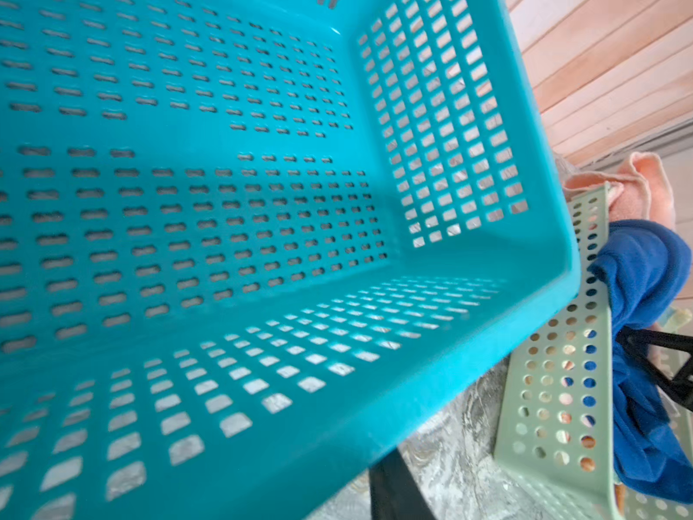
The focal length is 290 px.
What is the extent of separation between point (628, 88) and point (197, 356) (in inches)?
24.94

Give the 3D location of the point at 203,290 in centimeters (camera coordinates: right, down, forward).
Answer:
(-7.2, 1.4, 14.4)

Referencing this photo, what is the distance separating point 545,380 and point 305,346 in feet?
0.86

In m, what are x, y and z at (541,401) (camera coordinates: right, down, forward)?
(0.170, 0.116, 0.259)

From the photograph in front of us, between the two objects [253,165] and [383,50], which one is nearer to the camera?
[253,165]

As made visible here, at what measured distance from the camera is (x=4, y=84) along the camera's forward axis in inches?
4.54

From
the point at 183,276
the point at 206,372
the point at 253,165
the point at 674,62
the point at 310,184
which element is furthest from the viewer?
the point at 674,62

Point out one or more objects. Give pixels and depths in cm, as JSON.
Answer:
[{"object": "basket wall", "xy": [197, 180], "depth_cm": 15.2}]

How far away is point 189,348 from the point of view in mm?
121

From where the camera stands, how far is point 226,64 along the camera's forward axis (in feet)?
0.58

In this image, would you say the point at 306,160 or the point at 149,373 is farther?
the point at 306,160

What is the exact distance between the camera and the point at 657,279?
29.3 cm

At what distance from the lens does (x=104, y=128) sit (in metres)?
0.13

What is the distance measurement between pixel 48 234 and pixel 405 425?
0.15 m

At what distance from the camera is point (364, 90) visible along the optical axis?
0.24 meters

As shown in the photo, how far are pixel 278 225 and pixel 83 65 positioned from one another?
0.366 feet

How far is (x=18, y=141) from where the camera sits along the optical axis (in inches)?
4.49

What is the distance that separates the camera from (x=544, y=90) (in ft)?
1.40
